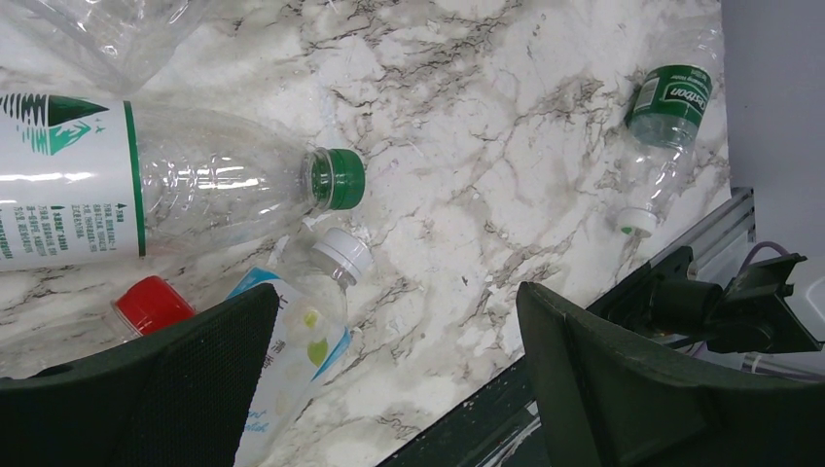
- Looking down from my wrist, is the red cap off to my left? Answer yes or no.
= yes
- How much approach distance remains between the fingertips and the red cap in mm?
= 7
